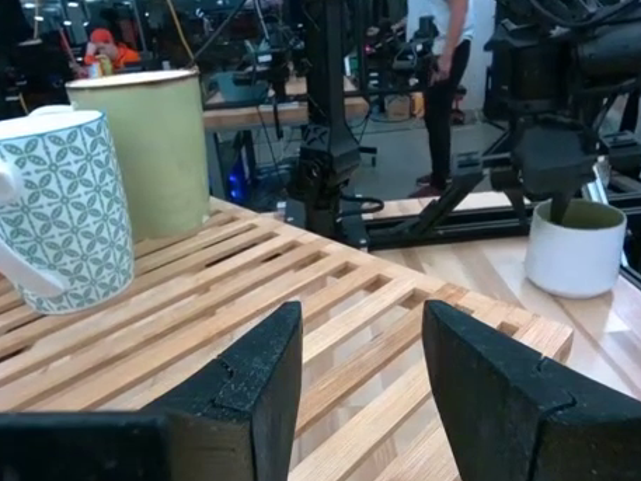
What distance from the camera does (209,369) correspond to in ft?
0.231

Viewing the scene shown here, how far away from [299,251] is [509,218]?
1.597ft

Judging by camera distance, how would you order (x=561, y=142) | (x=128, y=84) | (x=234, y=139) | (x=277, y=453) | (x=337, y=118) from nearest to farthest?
(x=277, y=453) → (x=128, y=84) → (x=561, y=142) → (x=337, y=118) → (x=234, y=139)

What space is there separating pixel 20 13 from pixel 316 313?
4421mm

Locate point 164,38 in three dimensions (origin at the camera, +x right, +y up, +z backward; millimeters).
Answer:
(-1257, 1630, -3654)

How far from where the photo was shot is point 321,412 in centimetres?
18.5

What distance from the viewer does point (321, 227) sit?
2.125 ft

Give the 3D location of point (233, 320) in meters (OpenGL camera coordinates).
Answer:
(-0.047, -0.043, -0.246)

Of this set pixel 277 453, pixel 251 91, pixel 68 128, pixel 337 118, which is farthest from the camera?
pixel 251 91

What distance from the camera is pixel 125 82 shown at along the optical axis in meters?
0.307

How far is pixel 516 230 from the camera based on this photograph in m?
0.668

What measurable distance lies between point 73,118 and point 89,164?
3.4 cm

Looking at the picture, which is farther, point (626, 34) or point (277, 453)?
point (626, 34)

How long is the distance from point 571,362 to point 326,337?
1.046ft

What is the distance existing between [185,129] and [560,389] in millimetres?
319

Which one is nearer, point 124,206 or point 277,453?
point 277,453

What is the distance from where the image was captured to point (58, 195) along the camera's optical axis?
23.3cm

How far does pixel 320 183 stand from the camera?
620 millimetres

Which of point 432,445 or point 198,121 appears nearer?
point 432,445

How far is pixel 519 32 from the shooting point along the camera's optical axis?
1.395 feet

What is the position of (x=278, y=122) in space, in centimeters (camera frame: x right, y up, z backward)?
(-17.5, 48.9, -189.0)

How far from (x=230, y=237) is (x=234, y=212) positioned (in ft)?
0.143

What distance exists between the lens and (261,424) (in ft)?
0.208
